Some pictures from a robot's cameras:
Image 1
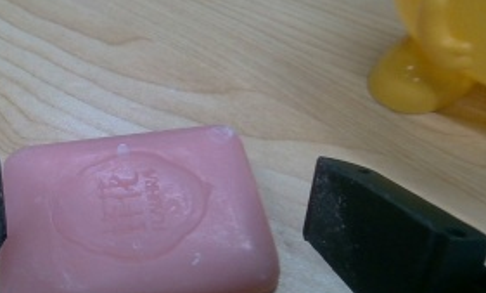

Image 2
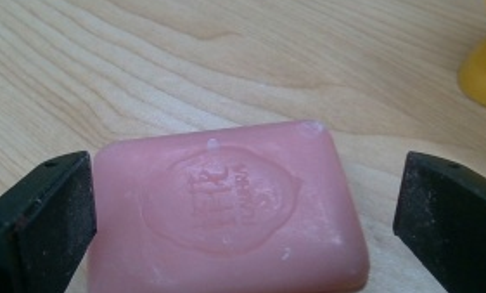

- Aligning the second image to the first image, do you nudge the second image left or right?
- Left
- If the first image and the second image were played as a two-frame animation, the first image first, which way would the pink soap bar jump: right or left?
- Right
